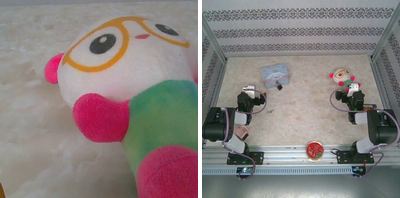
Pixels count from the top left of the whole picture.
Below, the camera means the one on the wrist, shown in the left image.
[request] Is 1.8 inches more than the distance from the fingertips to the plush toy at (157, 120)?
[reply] No.
